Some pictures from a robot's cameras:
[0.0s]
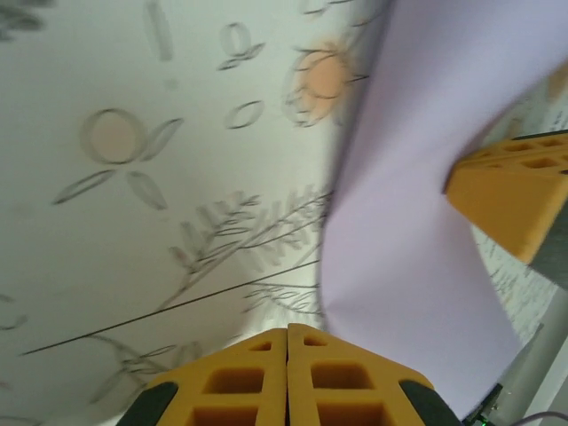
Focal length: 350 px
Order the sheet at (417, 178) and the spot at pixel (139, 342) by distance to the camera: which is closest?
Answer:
The spot at pixel (139, 342)
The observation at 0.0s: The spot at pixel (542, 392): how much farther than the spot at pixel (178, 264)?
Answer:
605 mm
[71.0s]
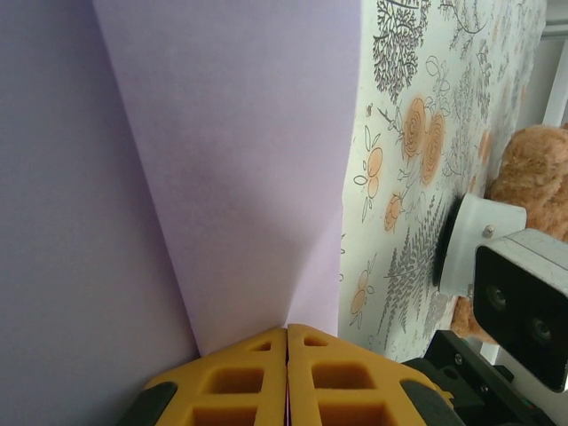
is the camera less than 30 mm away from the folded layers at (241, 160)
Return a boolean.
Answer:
False
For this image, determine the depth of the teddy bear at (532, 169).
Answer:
341 mm
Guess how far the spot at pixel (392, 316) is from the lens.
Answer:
205 mm
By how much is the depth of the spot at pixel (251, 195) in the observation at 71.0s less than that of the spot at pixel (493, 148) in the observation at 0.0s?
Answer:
73 mm
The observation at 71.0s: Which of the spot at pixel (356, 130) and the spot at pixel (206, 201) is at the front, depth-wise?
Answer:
The spot at pixel (206, 201)
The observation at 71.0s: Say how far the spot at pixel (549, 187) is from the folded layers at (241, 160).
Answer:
409 mm
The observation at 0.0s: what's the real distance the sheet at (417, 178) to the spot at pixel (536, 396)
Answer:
813 mm
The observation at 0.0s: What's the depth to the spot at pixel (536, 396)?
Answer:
689 mm
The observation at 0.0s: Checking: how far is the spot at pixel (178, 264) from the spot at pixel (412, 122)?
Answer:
80 mm
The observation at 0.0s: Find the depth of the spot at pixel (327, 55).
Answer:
80 mm
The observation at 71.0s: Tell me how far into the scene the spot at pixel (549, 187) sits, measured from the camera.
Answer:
361 mm
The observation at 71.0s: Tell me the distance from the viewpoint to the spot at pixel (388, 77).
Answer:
124 mm
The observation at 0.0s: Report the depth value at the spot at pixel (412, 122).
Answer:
106 mm
